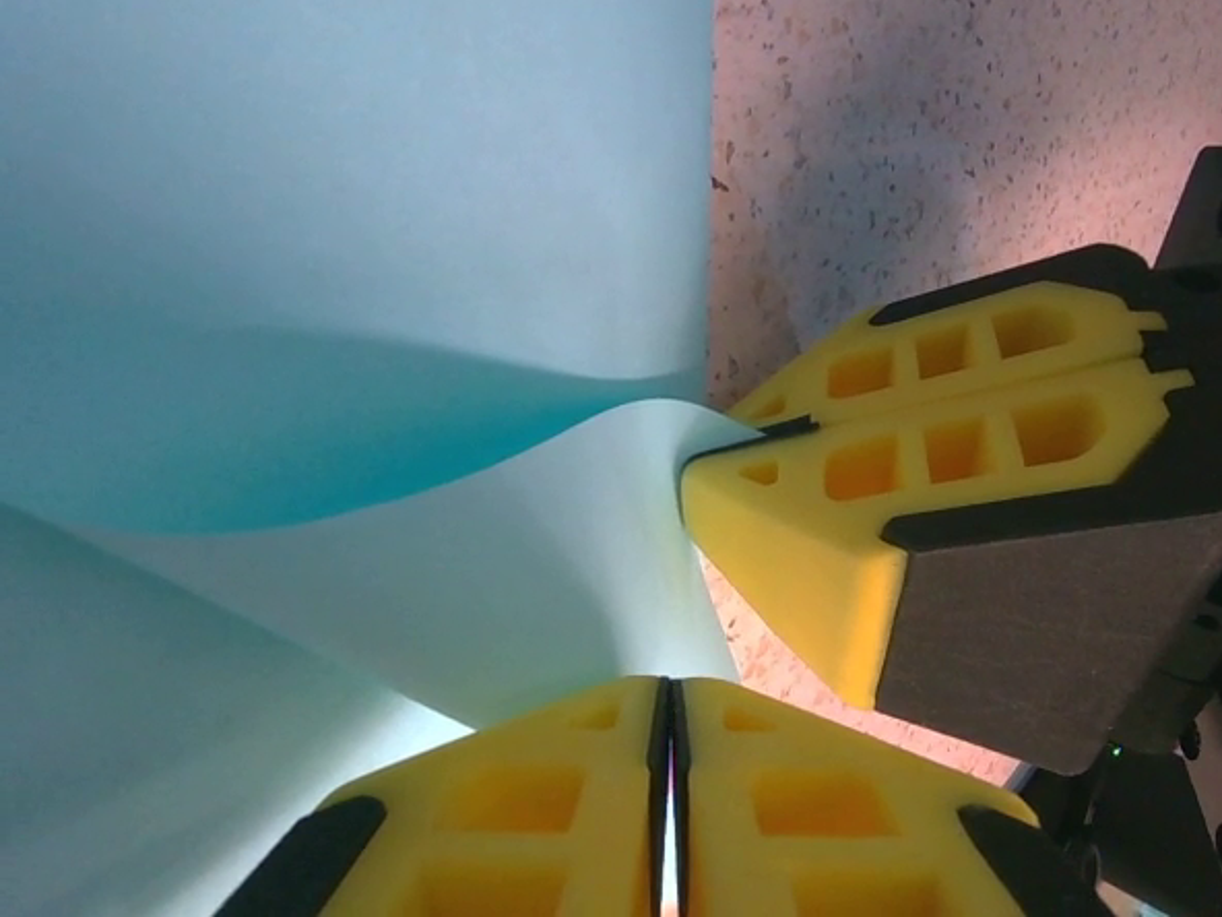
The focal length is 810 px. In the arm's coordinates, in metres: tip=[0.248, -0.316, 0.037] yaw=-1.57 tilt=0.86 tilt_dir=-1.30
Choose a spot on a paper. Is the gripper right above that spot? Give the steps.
Paper: pixel (521, 585)
Going straight down, the gripper lands at: (558, 652)
Error right in the picture ≈ -0.005 m
Error up in the picture ≈ 0.012 m
Picture right, in the arm's axes = (cos(yaw), sin(yaw)) = (cos(-1.57), sin(-1.57)) = (0.001, -1.000)
Picture up, in the arm's axes = (-sin(yaw), cos(yaw)) = (1.000, 0.001)
Move = error right × picture right + error up × picture up = -0.005 × (0.001, -1.000) + 0.012 × (1.000, 0.001) = (0.012, 0.005) m
Goal = tip + move = (0.248, -0.316) + (0.012, 0.005) = (0.260, -0.311) m
Distance to move = √(0.012² + 0.005²) = 0.013 m
Lined up (within 0.02 m)? 0.013 < 0.02, so yes
